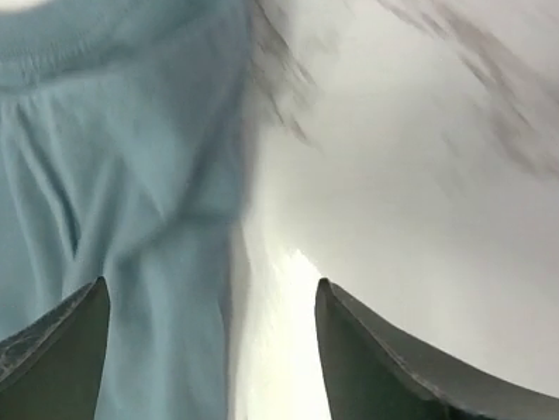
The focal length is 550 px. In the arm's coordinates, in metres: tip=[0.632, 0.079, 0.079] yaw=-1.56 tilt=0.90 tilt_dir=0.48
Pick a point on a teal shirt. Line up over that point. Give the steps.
Teal shirt: at (11, 159)
Spot straight below the gripper: (285, 265)
Error right in the image ~ -0.132 m
Error up in the image ~ 0.038 m
Image right, in the arm's axes = (cos(yaw), sin(yaw)) = (cos(-1.56), sin(-1.56)) = (0.011, -1.000)
Image up, in the arm's axes = (-sin(yaw), cos(yaw)) = (1.000, 0.011)
Move = error right * image right + error up * image up = -0.132 * (0.011, -1.000) + 0.038 * (1.000, 0.011) = (0.037, 0.132) m
New position = tip + move = (0.632, 0.079) + (0.037, 0.132) = (0.669, 0.211) m
Length of the move = sqrt(0.037**2 + 0.132**2) = 0.137 m
Already lined up (within 0.02 m)? 0.137 >= 0.02, so no
